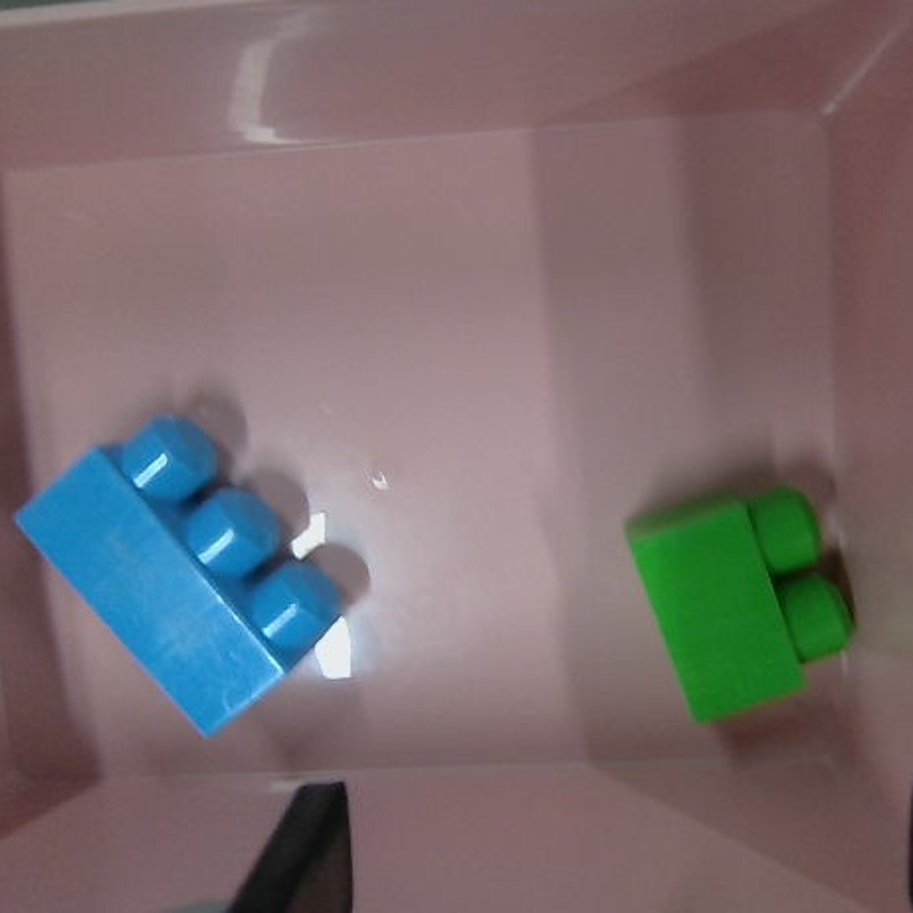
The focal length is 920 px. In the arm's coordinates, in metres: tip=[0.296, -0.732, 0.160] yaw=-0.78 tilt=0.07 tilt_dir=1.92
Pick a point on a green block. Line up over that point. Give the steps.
Green block: at (739, 628)
Spot straight below the gripper: (624, 610)
Error right in the picture ≈ 0.036 m
Error up in the picture ≈ 0.001 m
Picture right, in the arm's axes = (cos(yaw), sin(yaw)) = (cos(-0.78), sin(-0.78)) = (0.711, -0.703)
Picture up, in the arm's axes = (-sin(yaw), cos(yaw)) = (0.703, 0.711)
Move = error right × picture right + error up × picture up = 0.036 × (0.711, -0.703) + 0.001 × (0.703, 0.711) = (0.026, -0.025) m
Target = tip + move = (0.296, -0.732) + (0.026, -0.025) = (0.322, -0.757) m
Distance to move = √(0.026² + (-0.025)²) = 0.036 m
Lined up already (within 0.02 m)? 0.036 ≥ 0.02, so no
